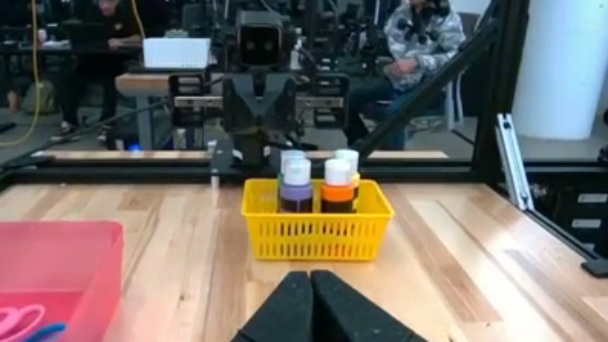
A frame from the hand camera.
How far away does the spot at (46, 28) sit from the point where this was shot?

400.8 cm, roughly.

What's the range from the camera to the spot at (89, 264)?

It's about 43.9 cm away.

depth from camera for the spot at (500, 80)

Roughly 75.1 cm.

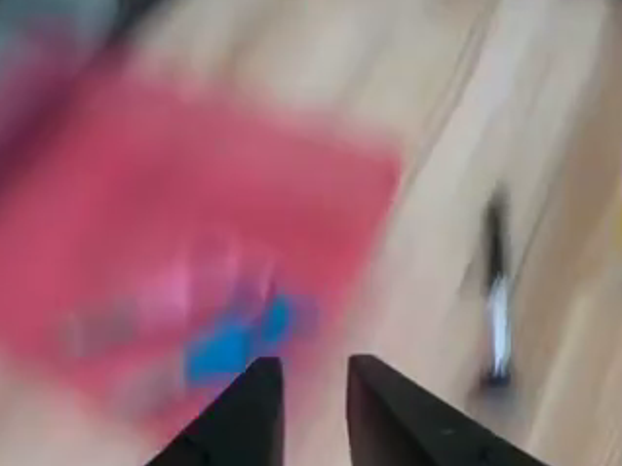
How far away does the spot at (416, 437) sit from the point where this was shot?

7.3 cm, roughly.

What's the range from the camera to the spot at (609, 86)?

It's about 46.3 cm away.

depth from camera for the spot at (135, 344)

Roughly 34.6 cm.

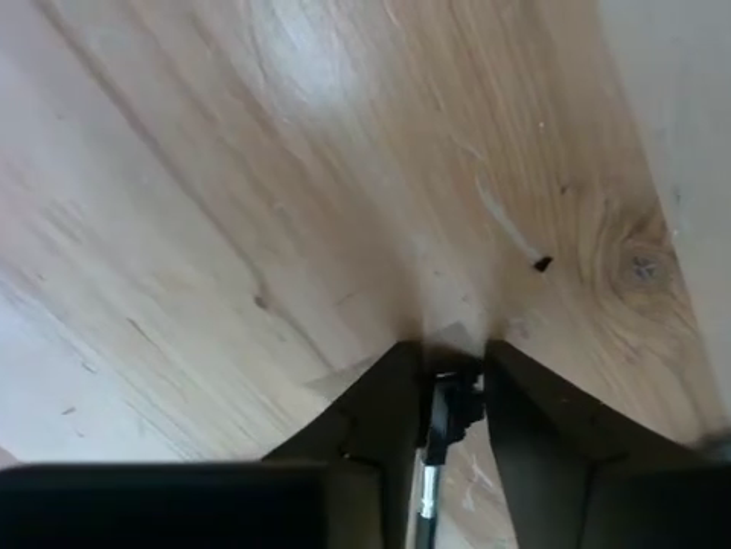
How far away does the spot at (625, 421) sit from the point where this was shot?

6.5 cm, roughly.

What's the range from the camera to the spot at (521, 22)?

It's about 7.4 cm away.

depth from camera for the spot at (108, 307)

Roughly 11.5 cm.

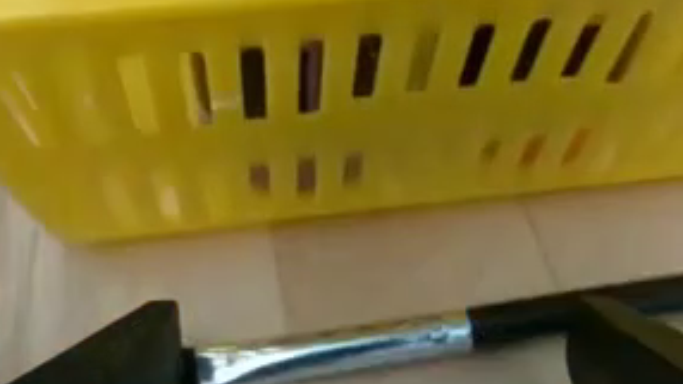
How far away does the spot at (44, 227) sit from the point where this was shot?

12.1 cm, roughly.

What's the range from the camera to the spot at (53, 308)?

It's about 12.2 cm away.

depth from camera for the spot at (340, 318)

Roughly 12.3 cm.

